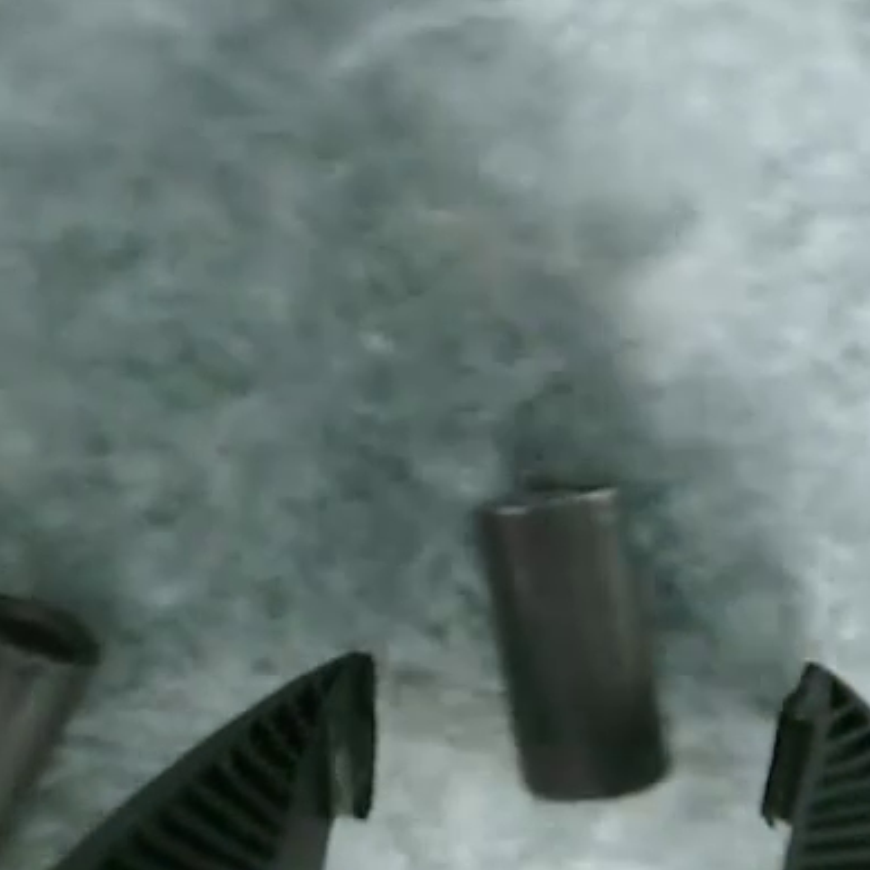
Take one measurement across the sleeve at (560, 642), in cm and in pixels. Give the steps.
Physical span ≈ 1.8 cm
Edge pixels: (499, 654), (649, 625)
Span in the image = √((649 - 499)² + (654 - 625)²) = 153 px
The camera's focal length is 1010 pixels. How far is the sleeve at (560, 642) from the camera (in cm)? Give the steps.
Depth = focal length · physical span / span in the image = 1010 · 1.8 / 153 = 11.9 cm
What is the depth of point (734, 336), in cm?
12.4
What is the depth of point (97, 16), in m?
0.126
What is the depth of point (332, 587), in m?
0.127
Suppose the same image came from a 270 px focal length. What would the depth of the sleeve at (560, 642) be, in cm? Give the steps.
Depth = focal length · physical span / span in the image = 270 · 1.8 / 153 = 3.2 cm
